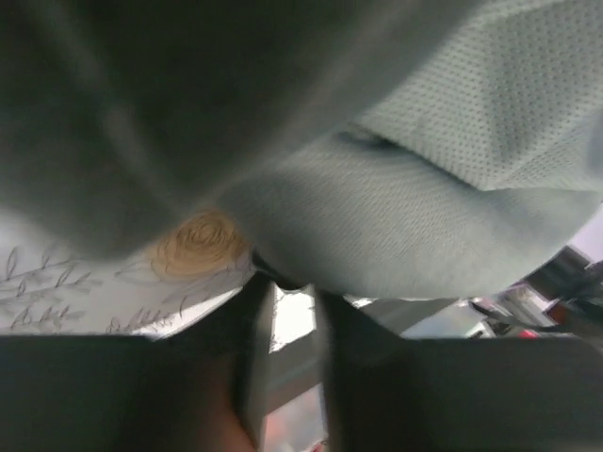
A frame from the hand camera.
Of pixel (454, 359) and the grey cloth @ (405, 236), is the latter farther from the camera? yes
does pixel (76, 182) sit further than 4.4 cm away from the lens yes
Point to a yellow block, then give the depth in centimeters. not in this picture
